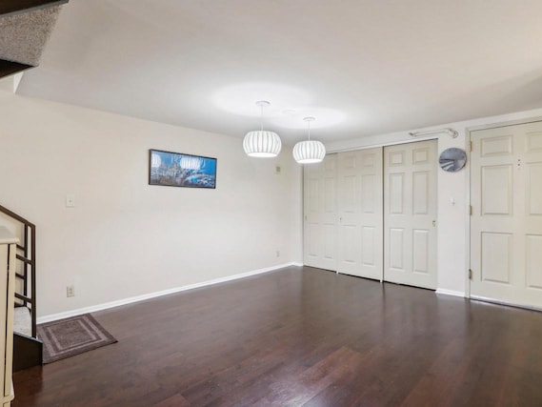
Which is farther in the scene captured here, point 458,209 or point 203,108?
point 458,209

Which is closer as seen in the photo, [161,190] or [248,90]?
[248,90]

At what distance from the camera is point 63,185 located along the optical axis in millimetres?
3007

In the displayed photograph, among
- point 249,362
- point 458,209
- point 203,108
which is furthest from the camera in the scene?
point 458,209

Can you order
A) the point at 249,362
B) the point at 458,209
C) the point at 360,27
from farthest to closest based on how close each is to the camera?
the point at 458,209, the point at 249,362, the point at 360,27

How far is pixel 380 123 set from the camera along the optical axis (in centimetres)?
378

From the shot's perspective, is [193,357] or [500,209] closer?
[193,357]

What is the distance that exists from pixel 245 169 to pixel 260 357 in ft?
9.99

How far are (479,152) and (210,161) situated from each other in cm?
348

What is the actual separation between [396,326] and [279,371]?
1.36 meters

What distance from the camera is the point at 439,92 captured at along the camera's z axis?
2723mm

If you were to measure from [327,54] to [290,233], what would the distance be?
383 cm

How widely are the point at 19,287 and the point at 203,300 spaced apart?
69.0 inches

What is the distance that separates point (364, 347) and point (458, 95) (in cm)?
245

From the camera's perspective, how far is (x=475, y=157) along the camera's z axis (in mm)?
3626

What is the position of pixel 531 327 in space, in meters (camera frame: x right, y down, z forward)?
(2.48, 1.18, 2.81)

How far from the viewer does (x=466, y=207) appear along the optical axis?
3677mm

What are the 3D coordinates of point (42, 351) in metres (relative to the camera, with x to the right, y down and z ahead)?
(-1.65, 1.07, 2.14)

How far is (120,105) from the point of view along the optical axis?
3076 mm

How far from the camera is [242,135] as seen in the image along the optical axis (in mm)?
4467

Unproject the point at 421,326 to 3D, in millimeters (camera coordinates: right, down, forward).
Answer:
(1438, 1174, 2815)

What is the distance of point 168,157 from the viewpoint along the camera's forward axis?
3798 millimetres

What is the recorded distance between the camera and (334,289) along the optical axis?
4035mm
